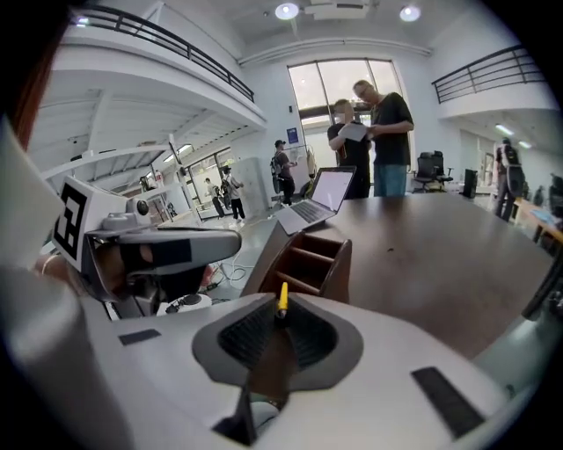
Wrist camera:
Q1. Is the camera more than 0.52 m away from the point at 353,253? (Y/N)
A1. N.

Q2. Tell me how much more distant the point at 246,189 is than the point at 256,246. Answer in a sentence.
A2. The point at 246,189 is 1.57 m farther back.

Q3. is the point at 209,182 closer than 8 m to the camera
(Y/N)
A3. Y.

Q4. Based on this photo, what's the distance between the point at 249,112 and the point at 353,253? Tell me briefly.
A4. Around 3.42 m, point to point.

Q5. Give me the range from the camera to the point at 269,225. Tell me briefly.
A5. 2.82 m, roughly.

Q6. Estimate depth: the point at 249,112. Tell me briefly.
A6. Around 2.37 m.

Q7. Determine the distance from the point at 246,189 to the point at 209,182. Answer in a sentence.
A7. I get 1.41 m.

